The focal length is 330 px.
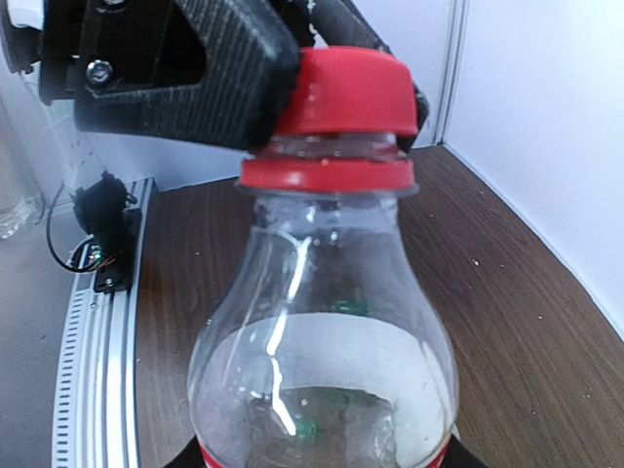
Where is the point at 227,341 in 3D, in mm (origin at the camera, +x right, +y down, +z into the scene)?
(-18, 22, 62)

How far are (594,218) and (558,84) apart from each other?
24.4 cm

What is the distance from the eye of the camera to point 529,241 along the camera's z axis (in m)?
0.527

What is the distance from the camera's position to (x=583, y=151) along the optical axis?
0.423 meters

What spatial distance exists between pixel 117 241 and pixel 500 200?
73.1 centimetres

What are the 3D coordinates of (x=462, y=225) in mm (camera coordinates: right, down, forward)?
(262, -11, 557)

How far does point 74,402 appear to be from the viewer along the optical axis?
310 millimetres

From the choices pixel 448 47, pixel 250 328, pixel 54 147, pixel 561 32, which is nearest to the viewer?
pixel 250 328

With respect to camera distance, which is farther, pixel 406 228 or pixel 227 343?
pixel 406 228

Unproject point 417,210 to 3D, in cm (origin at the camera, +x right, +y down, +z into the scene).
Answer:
(18.6, -4.0, 59.1)

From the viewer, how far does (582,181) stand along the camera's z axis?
0.438m

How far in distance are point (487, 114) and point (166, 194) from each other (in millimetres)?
711

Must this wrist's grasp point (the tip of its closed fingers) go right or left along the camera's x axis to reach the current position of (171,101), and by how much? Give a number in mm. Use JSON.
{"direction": "left", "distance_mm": 27}

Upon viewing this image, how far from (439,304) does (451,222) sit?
187mm

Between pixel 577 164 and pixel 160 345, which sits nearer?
pixel 160 345

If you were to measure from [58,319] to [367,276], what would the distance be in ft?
1.814

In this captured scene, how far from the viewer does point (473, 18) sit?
579mm

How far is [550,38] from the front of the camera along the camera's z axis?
1.364 feet

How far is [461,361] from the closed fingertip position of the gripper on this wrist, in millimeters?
350

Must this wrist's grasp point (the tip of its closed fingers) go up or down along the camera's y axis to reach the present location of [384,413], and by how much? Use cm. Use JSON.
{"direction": "up", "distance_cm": 2.1}

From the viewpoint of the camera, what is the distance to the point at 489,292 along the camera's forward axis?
448 millimetres

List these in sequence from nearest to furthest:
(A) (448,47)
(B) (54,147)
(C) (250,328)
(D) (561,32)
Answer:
(C) (250,328) < (B) (54,147) < (D) (561,32) < (A) (448,47)

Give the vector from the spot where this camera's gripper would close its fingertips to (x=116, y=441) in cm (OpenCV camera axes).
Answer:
(-23.7, 19.1, 19.2)

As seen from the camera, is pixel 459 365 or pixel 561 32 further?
pixel 561 32

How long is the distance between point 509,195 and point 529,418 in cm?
46.9

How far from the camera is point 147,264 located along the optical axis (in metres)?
0.493

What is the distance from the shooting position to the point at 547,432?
283 millimetres
